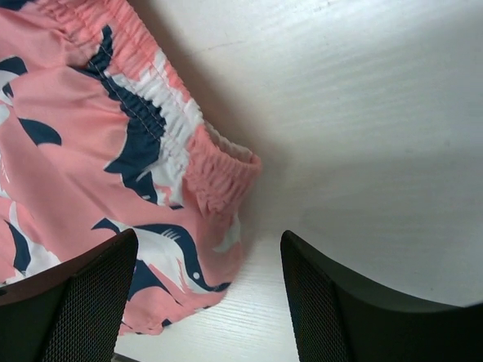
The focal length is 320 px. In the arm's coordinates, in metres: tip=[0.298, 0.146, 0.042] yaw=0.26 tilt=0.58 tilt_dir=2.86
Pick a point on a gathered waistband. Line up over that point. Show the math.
Gathered waistband: at (221, 167)
Going straight down, the gripper lands at: (208, 236)
Error right in the picture ≈ 0.010 m
Error up in the picture ≈ 0.042 m
Picture right, in the arm's axes = (cos(yaw), sin(yaw)) = (cos(0.26), sin(0.26)) = (0.966, 0.257)
Picture up, in the arm's axes = (-sin(yaw), cos(yaw)) = (-0.257, 0.966)
Move = error right · picture right + error up · picture up = 0.010 · (0.966, 0.257) + 0.042 · (-0.257, 0.966) = (-0.001, 0.043) m
Target = tip + move = (0.298, 0.146) + (-0.001, 0.043) = (0.297, 0.189) m
Length of the move = √((-0.001)² + 0.043²) = 0.043 m
Lined up to begin with (within 0.02 m)? 0.043 ≥ 0.02, so no
